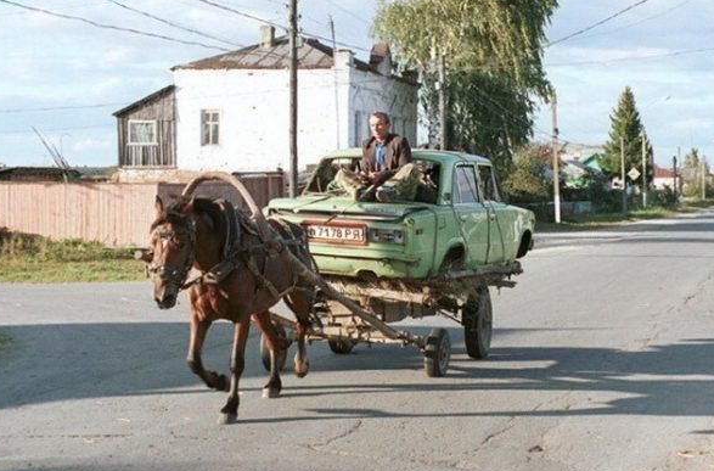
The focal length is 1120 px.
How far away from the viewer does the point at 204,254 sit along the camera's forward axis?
8.39 m

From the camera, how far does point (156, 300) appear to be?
7.72 m

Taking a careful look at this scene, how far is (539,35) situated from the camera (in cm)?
5033

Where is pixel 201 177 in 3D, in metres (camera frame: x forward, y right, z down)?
(8.46, -1.17, -0.44)

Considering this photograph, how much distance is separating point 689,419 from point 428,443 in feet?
7.97

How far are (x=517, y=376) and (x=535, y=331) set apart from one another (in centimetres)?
347

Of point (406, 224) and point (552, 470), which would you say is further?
point (406, 224)

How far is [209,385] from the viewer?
8736mm

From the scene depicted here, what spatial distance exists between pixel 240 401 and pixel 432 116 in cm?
4366

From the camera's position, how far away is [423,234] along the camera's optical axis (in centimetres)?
1030

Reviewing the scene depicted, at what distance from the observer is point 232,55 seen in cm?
4577

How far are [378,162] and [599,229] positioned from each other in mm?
44281

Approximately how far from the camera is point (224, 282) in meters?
8.50

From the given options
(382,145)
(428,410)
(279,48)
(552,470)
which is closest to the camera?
(552,470)

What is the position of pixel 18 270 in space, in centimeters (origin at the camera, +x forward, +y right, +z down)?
(2598, -784, 82)

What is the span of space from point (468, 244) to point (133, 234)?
2109cm

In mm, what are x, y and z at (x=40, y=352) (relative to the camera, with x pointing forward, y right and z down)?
(12742, -3594, 1327)

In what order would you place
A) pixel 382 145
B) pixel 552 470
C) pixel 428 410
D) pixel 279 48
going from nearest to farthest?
pixel 552 470 → pixel 428 410 → pixel 382 145 → pixel 279 48

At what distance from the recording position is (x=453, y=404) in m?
9.57

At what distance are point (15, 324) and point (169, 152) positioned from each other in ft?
99.9

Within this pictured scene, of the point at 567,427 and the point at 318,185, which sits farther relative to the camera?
the point at 318,185

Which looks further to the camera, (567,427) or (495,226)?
(495,226)

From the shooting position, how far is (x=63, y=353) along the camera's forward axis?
1263cm
